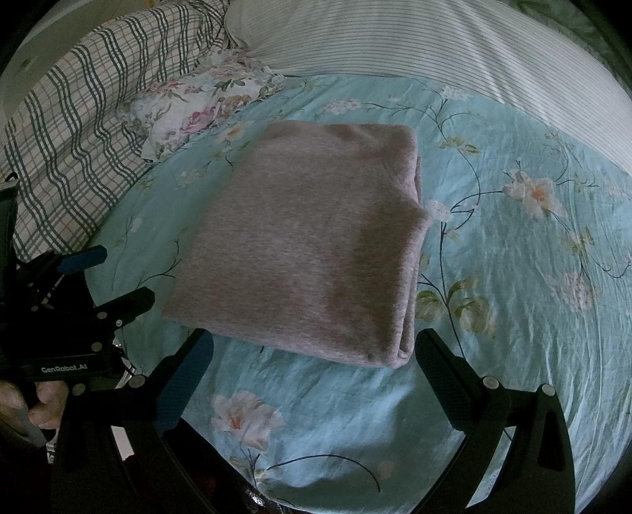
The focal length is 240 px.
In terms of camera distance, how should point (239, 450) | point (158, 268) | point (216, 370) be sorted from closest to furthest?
point (239, 450), point (216, 370), point (158, 268)

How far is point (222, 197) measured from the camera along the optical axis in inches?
9.91

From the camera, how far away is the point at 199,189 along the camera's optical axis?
1.157ft

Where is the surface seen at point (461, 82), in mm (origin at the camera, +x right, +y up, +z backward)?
(325, 386, -345)

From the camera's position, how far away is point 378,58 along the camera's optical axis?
40.6 cm

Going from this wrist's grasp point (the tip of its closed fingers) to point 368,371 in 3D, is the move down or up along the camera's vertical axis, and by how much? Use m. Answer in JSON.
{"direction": "down", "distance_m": 0.046}

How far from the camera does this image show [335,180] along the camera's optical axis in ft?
0.746

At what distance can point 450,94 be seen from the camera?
0.353m

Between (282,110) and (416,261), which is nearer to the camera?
(416,261)

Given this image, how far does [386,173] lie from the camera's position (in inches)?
8.38

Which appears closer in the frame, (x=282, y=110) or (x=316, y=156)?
(x=316, y=156)

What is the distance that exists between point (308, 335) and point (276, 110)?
49.1cm

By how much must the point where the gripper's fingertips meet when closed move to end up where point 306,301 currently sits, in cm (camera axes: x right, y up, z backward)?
(-0.5, 0.6, -4.5)

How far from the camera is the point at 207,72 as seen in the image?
49.0 centimetres

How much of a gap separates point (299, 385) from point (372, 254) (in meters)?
0.111

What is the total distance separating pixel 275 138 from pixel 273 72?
1.534ft

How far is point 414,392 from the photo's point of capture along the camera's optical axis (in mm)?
146

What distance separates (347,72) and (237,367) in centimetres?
65.0

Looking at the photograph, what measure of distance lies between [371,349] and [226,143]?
0.466 meters

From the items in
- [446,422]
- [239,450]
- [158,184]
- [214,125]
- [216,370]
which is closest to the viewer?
[446,422]

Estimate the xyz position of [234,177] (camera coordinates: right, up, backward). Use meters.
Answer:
(-0.094, 0.100, -0.273)

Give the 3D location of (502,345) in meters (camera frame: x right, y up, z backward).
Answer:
(0.148, -0.067, -0.137)

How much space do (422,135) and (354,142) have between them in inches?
5.63

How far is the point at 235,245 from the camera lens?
212 millimetres

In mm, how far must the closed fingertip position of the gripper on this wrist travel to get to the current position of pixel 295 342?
38

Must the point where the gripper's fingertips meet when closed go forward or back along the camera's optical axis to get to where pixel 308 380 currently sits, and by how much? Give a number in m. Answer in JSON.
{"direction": "forward", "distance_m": 0.035}

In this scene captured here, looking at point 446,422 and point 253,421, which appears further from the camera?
point 253,421
